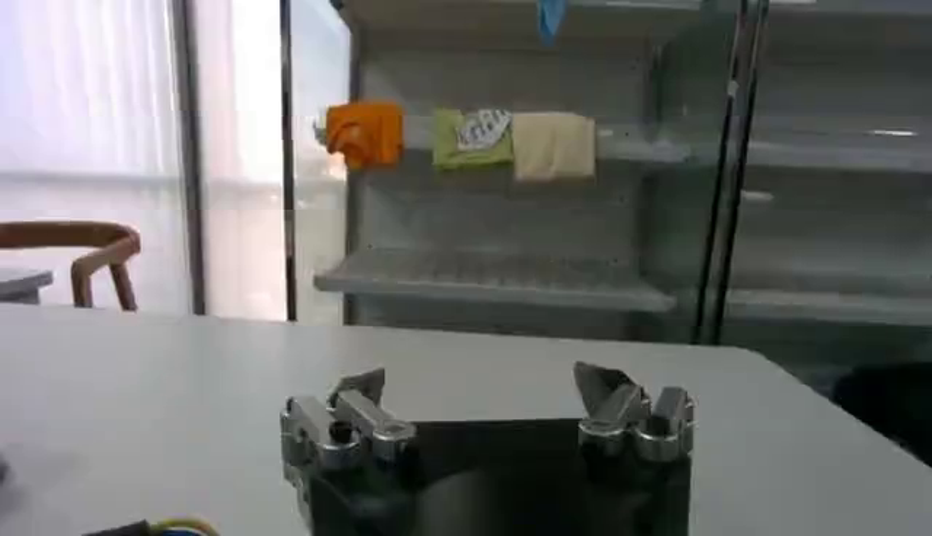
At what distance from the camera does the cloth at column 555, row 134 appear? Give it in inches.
About 44.4 in

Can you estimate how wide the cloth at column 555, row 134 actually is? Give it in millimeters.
About 188 mm

